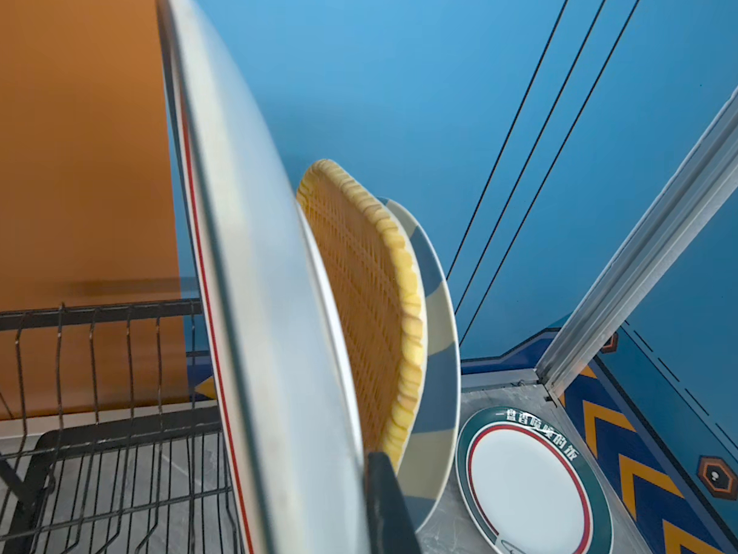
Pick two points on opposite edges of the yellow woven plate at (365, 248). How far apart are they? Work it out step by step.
True size ≈ 14.3 cm
Opposite edges: (340, 168), (410, 430)
Apparent size = sqrt((410 - 340)^2 + (430 - 168)^2) = 271 px
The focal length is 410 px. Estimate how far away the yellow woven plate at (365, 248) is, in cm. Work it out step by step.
Depth = focal length * true size / apparent size = 410 * 14.3 / 271 = 21.6 cm
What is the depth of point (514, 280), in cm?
56.9
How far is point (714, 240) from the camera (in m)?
0.494
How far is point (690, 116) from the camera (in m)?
0.455
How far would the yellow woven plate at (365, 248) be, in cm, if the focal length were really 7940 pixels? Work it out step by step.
Depth = focal length * true size / apparent size = 7940 * 14.3 / 271 = 419.0 cm
